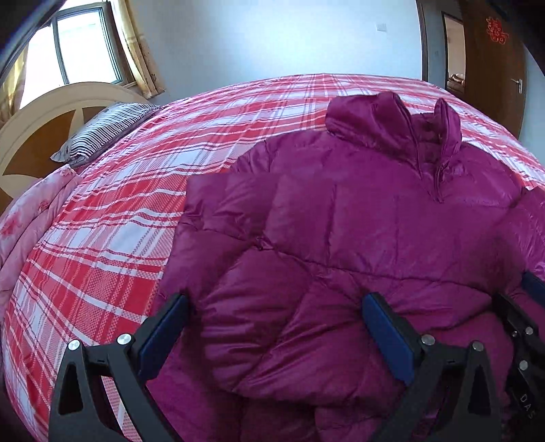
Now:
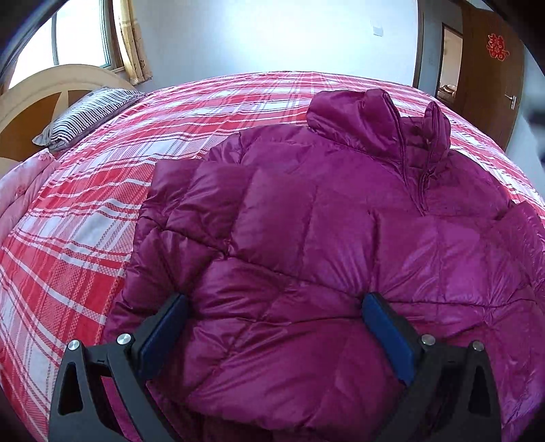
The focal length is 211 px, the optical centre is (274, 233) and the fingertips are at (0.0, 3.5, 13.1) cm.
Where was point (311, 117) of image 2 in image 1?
[330, 122]
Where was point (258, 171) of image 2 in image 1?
[284, 176]
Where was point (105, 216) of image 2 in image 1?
[139, 224]
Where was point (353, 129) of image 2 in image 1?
[369, 130]
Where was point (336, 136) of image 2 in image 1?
[355, 138]
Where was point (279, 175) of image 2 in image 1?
[306, 178]
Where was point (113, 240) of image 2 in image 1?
[149, 247]
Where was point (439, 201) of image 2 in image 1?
[453, 193]
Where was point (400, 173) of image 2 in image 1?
[416, 169]
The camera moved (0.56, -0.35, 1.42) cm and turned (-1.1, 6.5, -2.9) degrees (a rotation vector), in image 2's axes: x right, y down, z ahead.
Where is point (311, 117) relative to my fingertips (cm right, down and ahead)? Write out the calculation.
In image 1: (330, 122)
Lens distortion: too large to triangulate
Depth by eye ≈ 18.9 cm
Right of the camera ≈ 3.7 cm
Down from the camera ≈ -11.9 cm
Offset = (right, down, depth) − fingertips = (3.7, -11.9, 18.9) − (0.0, 3.5, 13.1) = (3.7, -15.4, 5.8) cm
Would the fingertips close on that exact spot? no
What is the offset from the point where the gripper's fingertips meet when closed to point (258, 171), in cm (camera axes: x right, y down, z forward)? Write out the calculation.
In image 1: (284, 176)
Lens distortion: small
Without the rotation = (284, 176) rotated by (1.1, -6.5, 2.9) degrees = (263, 172)
Parallax in x = 263 − 258 = 5 px, too small to triangulate
Depth by eye ≈ 14.2 cm
Right of the camera ≈ -1.1 cm
Down from the camera ≈ -4.4 cm
Offset = (right, down, depth) − fingertips = (-1.1, -4.4, 14.2) − (0.0, 3.5, 13.1) = (-1.1, -7.9, 1.1) cm
Would the fingertips close on that exact spot? no
